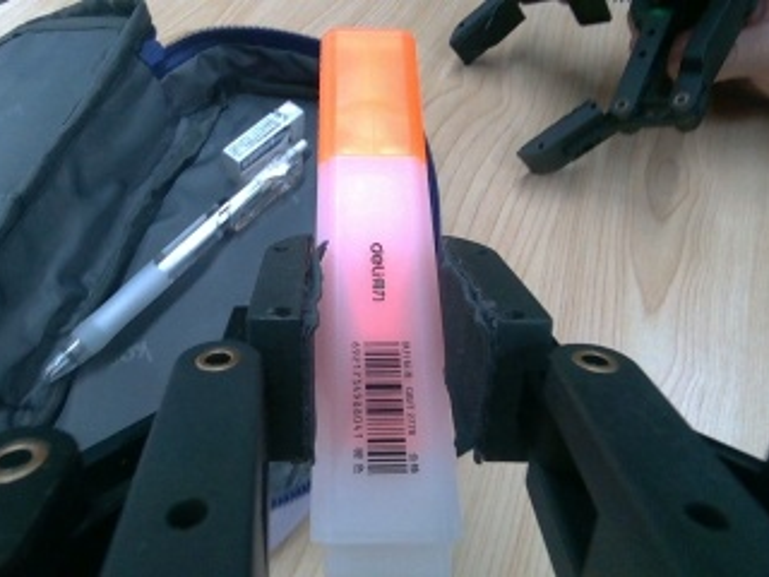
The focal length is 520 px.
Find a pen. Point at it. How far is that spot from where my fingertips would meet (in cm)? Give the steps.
Where the fingertips would meet: pixel (390, 298), depth ≈ 11.2 cm
Pen: pixel (224, 222), depth ≈ 21.8 cm
Ahead = object depth - fingertip depth = 21.8 - 11.2 = 10.6 cm
Right of the fingertips ≈ -6.0 cm
Down from the fingertips ≈ -3.0 cm
Straight-line distance = sqrt(ahead^2 + right^2 + down^2) = sqrt(10.6^2 + (-6.0)^2 + (-3.0)^2) = 12.5 cm
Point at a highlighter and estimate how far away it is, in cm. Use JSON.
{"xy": [383, 472], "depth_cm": 8.9}
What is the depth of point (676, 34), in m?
0.226
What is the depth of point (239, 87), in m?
0.266
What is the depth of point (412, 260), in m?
0.110
